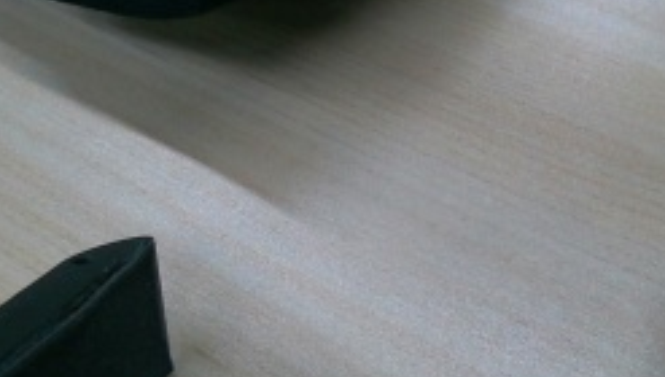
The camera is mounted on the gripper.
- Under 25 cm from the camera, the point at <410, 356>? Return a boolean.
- True
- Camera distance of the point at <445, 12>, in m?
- Approximately 0.135 m.
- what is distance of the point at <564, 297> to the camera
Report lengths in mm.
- Approximately 101 mm.
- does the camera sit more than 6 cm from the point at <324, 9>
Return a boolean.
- True
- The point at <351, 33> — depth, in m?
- Approximately 0.133 m.
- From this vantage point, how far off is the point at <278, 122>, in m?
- Approximately 0.122 m.
